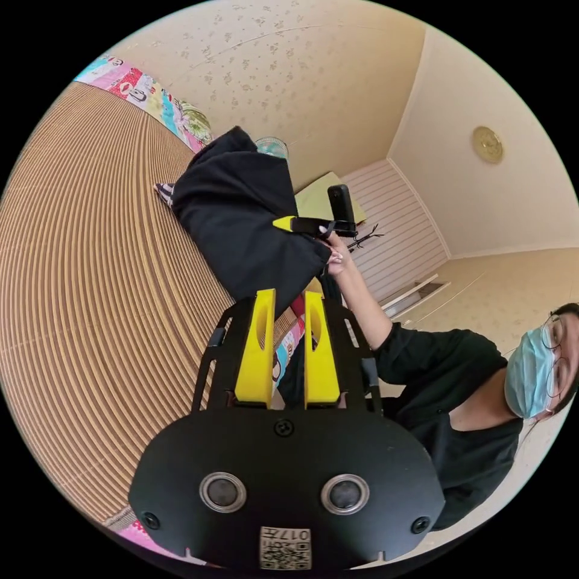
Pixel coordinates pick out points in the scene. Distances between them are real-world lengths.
Input: How far is the spot at (150, 240) from the spot at (389, 256)?
Output: 3.37 m
Input: What's the camera's distance to the spot at (343, 166)?
Output: 2.46 m
Input: Find the depth of the spot at (150, 240).
Output: 0.21 m
Input: How much more depth does the spot at (404, 269) have than the spot at (175, 329)?
Output: 2.60 m
